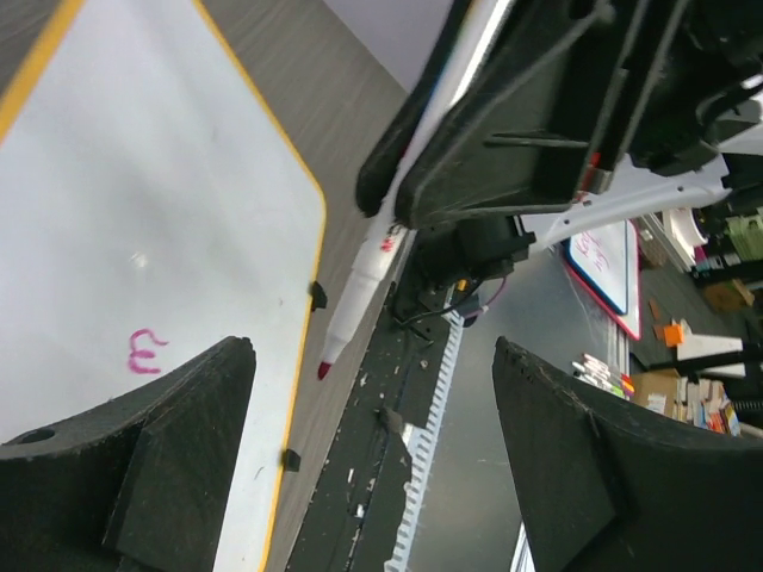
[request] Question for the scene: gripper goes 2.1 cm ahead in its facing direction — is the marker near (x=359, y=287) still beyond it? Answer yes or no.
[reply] no
